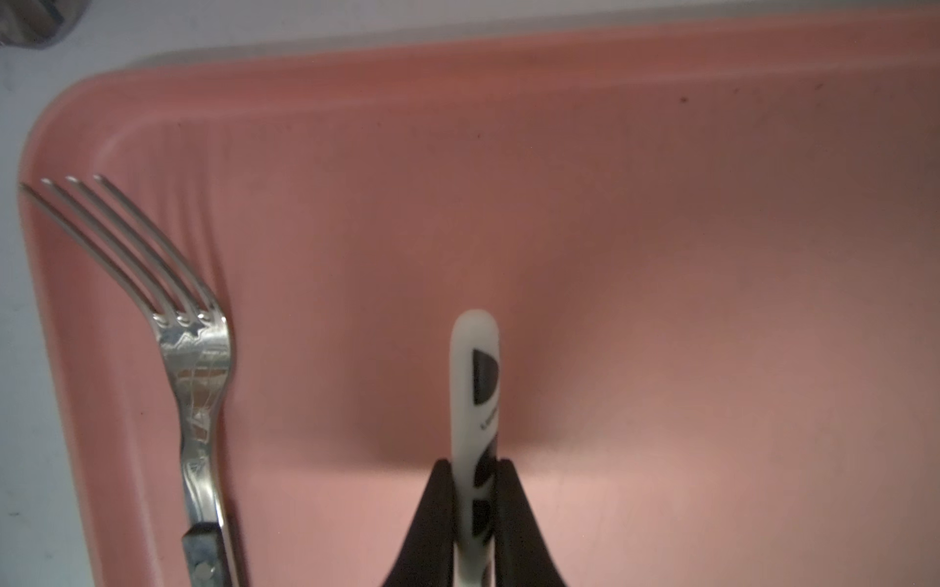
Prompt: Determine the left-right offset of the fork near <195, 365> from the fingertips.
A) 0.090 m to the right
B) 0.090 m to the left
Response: B

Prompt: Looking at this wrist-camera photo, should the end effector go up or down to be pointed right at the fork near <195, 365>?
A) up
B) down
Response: A

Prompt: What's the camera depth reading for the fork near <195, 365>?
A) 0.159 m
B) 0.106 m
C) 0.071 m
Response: B

